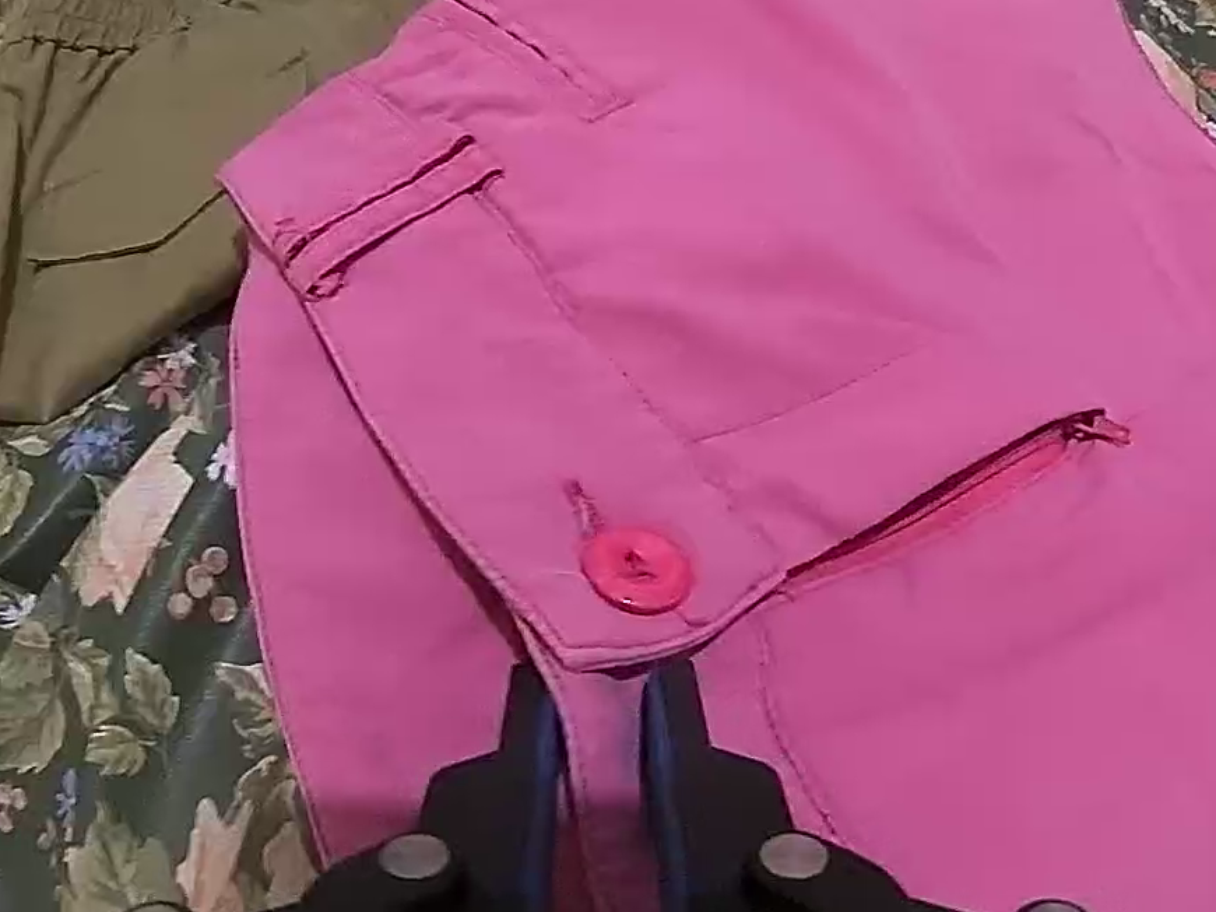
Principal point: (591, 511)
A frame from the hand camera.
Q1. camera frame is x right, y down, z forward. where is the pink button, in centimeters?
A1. (0.5, 1.3, 12.7)

